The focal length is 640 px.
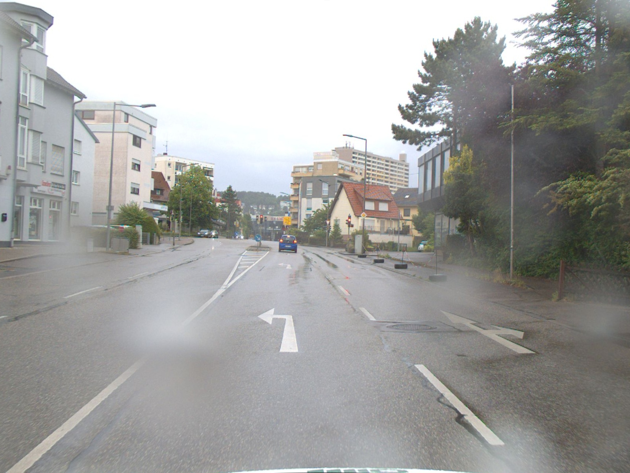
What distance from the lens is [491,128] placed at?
2231 centimetres

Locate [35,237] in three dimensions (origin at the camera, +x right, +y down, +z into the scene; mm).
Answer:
(-16537, 23, 37846)

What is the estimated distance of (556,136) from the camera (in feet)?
65.2

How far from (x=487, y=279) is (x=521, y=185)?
139 inches

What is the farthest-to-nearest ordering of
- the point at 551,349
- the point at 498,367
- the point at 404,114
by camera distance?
1. the point at 404,114
2. the point at 551,349
3. the point at 498,367

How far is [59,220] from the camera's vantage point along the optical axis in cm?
4036

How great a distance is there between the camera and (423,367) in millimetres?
7256

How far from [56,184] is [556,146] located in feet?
100

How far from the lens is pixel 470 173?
3173 centimetres

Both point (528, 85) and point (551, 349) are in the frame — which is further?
point (528, 85)

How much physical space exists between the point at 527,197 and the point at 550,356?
15488mm

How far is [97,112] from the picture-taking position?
77437 millimetres

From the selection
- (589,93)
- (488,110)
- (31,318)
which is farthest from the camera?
(488,110)

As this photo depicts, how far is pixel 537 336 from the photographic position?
31.7 feet

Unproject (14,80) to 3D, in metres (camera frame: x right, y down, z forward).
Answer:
(-14.11, -6.99, 30.04)

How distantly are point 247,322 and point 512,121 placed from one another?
1237 centimetres

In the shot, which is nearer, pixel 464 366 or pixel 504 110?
pixel 464 366

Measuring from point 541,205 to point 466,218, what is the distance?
14207 millimetres

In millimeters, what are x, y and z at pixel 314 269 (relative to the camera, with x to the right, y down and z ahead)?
(2, 1338, 26756)

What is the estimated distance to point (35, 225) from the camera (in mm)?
38359

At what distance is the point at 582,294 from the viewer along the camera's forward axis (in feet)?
50.2

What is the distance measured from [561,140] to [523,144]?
1.69m

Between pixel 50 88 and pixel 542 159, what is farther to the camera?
pixel 50 88
